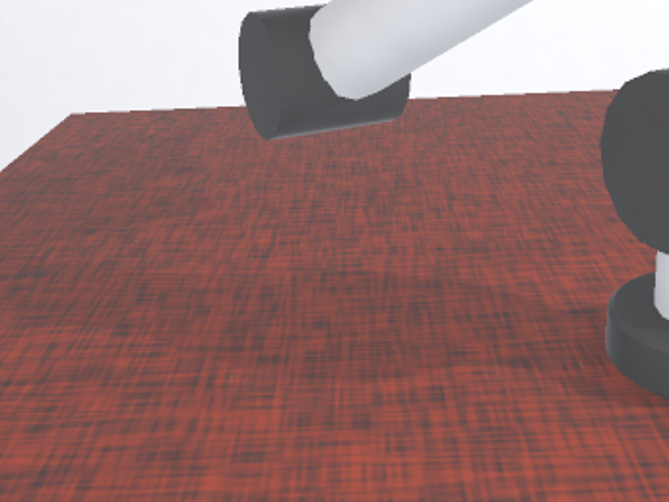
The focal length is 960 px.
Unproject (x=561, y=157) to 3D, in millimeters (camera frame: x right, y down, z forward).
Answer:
(243, -100, 1014)

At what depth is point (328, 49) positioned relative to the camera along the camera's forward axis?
2.332ft

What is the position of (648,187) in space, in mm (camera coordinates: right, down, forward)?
(178, -36, 536)

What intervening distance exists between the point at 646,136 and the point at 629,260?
0.769 ft

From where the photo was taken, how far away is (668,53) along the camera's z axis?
2.693 m

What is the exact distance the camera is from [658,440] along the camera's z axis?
1.689 ft

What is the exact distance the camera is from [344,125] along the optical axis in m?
0.777

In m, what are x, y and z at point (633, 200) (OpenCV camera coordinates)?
(0.173, -0.029, 0.551)

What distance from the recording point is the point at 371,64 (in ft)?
2.290

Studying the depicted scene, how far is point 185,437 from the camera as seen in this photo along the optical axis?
54.6 cm

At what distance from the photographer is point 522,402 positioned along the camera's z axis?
1.835ft

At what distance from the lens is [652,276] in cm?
62.9

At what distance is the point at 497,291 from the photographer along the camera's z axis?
705 millimetres
